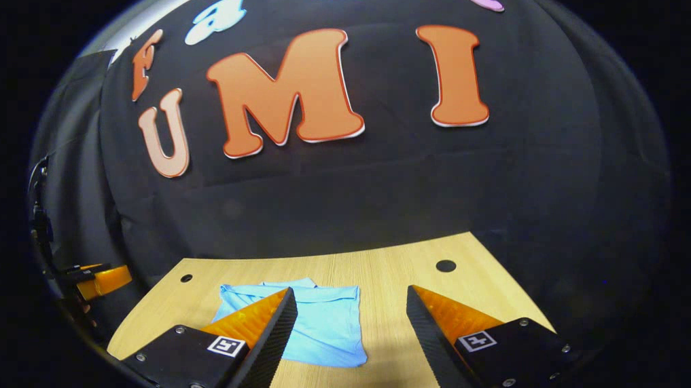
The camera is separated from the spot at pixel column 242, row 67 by forty centimetres.
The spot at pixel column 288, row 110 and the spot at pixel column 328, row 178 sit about twenty centimetres from each other.
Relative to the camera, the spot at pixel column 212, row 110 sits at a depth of forty-four centimetres.
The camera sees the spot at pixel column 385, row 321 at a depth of thirty-five centimetres.
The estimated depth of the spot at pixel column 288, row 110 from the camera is forty-four centimetres.
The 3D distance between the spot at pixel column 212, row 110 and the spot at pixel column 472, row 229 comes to eighty-one centimetres.
